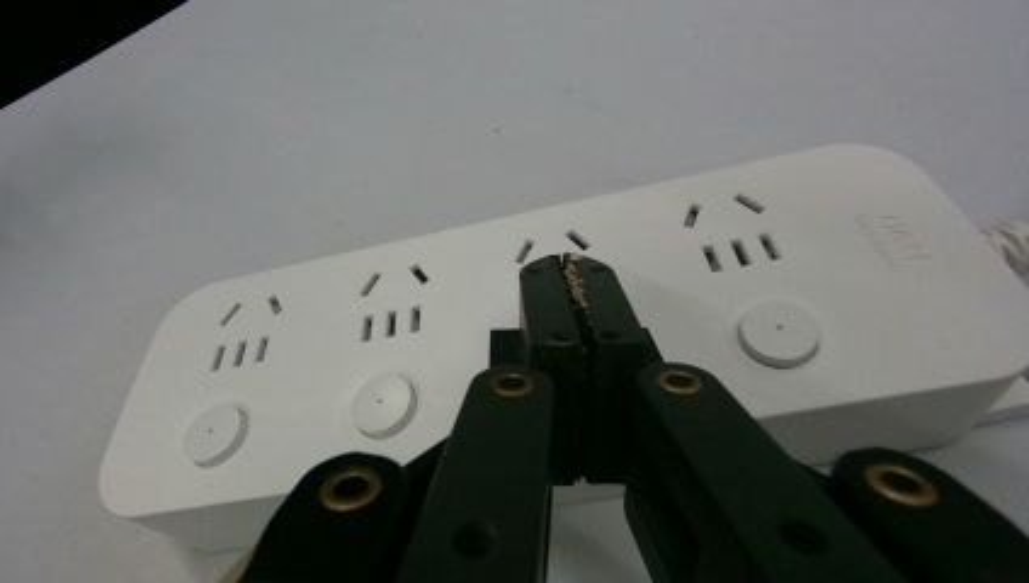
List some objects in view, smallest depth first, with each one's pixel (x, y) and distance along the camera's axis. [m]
white power strip: [836, 292], 0.106 m
white power cable: [1010, 239], 0.116 m

